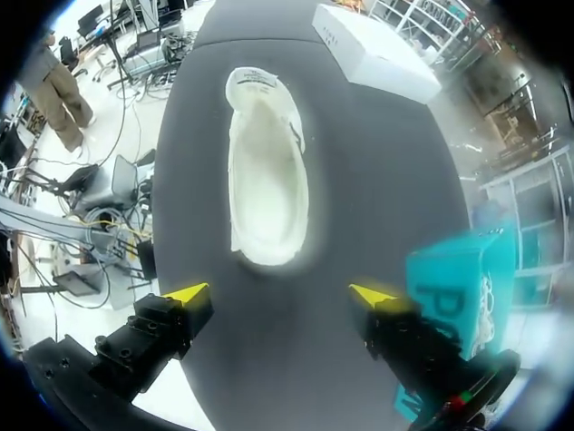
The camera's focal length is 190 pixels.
Query: Camera-to-point at [157, 228] range? Give it in inches.
Result: 9.4
Query: Which object lies further away from the lens, the point at [243, 269] or the point at [149, 258]?
Result: point at [149, 258]
Query: Find the distance between the point at [305, 310] and the camera. Give it in inches.
Result: 9.8
Query: how about the point at [198, 189], is it farther than 20 inches from the camera
(Y/N)
Result: N
Query: So how far away from us is the point at [387, 239] in this picture? Give it in inches.
Result: 11.4
Query: Does the gap between the lens and the point at [172, 203] exceed 16 inches? (Y/N)
Result: N
